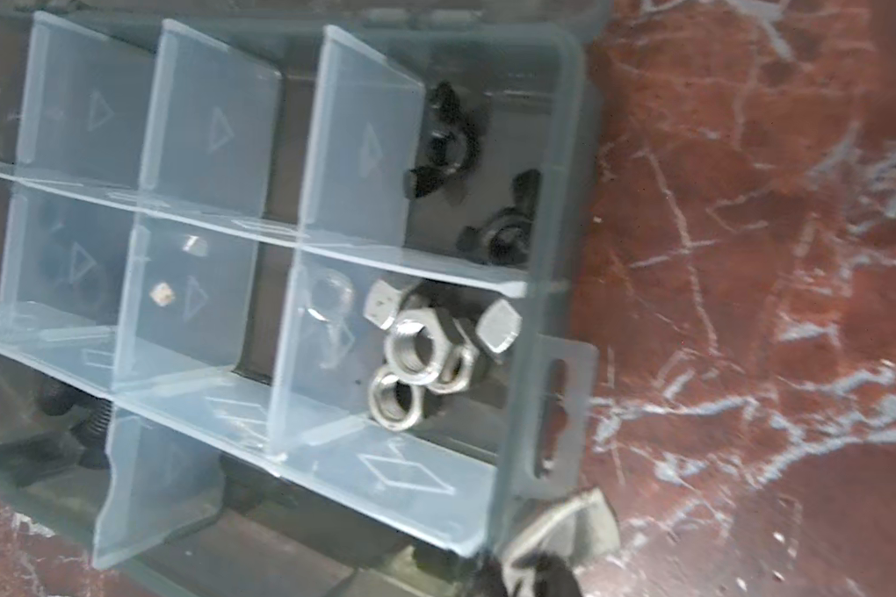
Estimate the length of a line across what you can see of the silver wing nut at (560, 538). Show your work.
Real span: about 2.0 cm
Endpoints: (503, 564), (614, 514)
Span in pixels = sqrt((614 - 503)^2 + (564 - 514)^2) = 122 px
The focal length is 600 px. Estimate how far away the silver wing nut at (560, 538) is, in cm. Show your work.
Depth = focal length * real span / span in pixels = 600 * 2.0 / 122 = 9.8 cm
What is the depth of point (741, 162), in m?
0.188
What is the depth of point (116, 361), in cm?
20.9
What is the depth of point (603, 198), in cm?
20.5
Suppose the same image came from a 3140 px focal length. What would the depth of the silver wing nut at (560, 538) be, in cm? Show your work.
Depth = focal length * real span / span in pixels = 3140 * 2.0 / 122 = 51.5 cm
